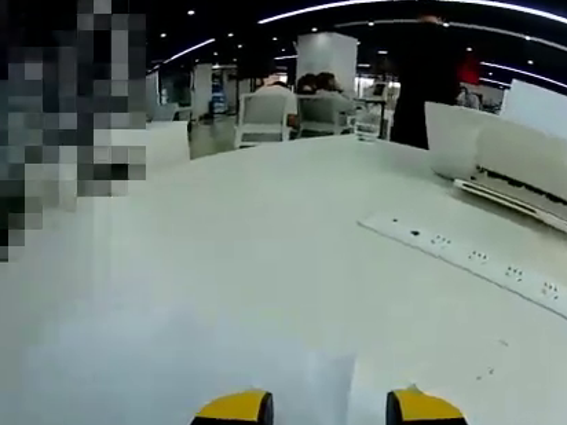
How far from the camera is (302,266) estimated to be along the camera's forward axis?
231 mm

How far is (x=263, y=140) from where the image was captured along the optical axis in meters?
2.549

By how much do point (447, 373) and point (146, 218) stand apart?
1.163 feet

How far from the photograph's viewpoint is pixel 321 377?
132 mm

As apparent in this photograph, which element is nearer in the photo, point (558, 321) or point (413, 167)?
point (558, 321)

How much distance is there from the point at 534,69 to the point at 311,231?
6.317 meters

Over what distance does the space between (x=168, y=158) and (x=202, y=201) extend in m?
1.620

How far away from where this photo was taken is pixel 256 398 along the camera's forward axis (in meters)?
0.089

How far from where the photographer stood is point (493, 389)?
0.344ft

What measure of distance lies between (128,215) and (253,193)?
17.7cm

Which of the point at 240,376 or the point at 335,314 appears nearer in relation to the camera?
the point at 240,376

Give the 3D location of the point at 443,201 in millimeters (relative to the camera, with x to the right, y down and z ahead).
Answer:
(229, -23, 375)

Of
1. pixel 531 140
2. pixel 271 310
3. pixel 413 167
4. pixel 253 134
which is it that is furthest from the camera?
pixel 253 134

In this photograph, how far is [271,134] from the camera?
2.536 meters

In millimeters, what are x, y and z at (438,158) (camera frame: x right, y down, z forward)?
(290, -114, 495)

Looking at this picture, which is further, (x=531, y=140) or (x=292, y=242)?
(x=531, y=140)

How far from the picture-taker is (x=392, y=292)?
19.5cm

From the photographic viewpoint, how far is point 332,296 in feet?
0.638

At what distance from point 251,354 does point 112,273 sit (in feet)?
0.546

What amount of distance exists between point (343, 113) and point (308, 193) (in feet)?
8.263

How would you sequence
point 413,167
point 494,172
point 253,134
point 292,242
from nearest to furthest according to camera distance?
point 292,242 < point 494,172 < point 413,167 < point 253,134

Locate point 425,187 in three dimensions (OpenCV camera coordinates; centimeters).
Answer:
(22.7, -4.7, 42.8)

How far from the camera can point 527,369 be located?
110mm
